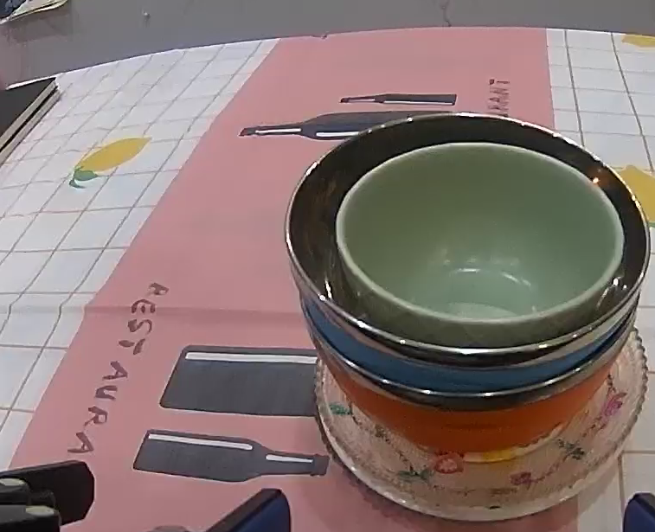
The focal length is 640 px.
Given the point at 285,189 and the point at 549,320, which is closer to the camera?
the point at 549,320

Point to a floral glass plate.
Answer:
(483, 477)

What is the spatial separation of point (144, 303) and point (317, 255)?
0.704 ft

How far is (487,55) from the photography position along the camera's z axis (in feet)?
1.968

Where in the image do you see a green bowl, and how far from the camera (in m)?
(480,253), 0.243 m

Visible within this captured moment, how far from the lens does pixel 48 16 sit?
1746 mm

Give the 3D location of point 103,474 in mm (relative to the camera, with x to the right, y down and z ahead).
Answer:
(-117, 100, 305)

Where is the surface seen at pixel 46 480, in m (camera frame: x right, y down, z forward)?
(-0.085, 0.059, 0.171)

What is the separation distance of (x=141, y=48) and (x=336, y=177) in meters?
1.737

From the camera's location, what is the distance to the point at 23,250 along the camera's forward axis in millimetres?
480

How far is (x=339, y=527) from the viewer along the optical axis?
0.261m

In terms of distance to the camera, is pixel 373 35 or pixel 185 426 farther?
pixel 373 35

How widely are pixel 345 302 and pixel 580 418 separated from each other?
0.116 m

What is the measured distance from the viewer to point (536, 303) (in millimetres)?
228

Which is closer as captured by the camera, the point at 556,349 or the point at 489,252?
the point at 556,349

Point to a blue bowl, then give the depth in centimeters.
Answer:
[469, 365], 18.3 centimeters

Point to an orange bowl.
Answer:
[459, 417]

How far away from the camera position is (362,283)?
199mm

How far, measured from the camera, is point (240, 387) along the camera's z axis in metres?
0.332

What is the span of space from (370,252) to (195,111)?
0.426 metres

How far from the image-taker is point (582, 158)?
238 millimetres
